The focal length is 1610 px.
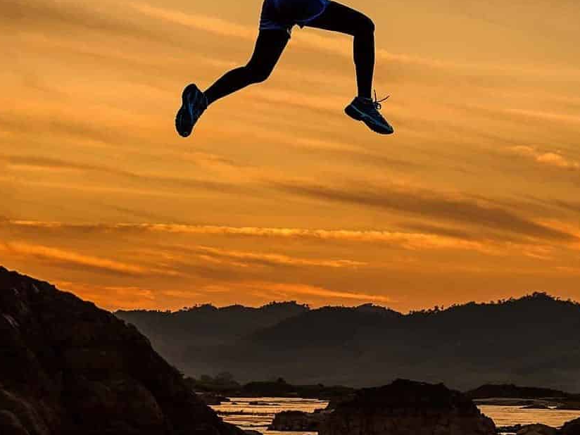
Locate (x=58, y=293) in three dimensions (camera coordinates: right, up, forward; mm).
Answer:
(-2890, -943, 20592)

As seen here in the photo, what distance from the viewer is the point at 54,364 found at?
19519 millimetres

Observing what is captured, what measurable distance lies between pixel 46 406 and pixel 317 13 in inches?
226

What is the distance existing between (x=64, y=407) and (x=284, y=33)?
17.0 ft

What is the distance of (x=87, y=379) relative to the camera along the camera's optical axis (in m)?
19.6

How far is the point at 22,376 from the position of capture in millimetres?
18774

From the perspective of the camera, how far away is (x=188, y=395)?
20341 mm

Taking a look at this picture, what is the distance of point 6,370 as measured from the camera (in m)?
18.7

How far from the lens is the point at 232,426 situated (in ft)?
70.6

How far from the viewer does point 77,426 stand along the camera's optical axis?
63.0 feet

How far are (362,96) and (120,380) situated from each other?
479cm

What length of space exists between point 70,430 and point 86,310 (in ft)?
6.25

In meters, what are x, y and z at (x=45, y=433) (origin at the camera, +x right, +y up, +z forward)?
(-2.68, -2.37, 18.16)

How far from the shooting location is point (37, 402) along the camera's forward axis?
18.7 metres

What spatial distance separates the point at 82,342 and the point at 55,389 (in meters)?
0.89

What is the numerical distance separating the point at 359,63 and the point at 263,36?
158cm

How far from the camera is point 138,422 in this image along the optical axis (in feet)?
63.8

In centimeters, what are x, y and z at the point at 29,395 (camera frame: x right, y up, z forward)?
(-294, -201, 1863)
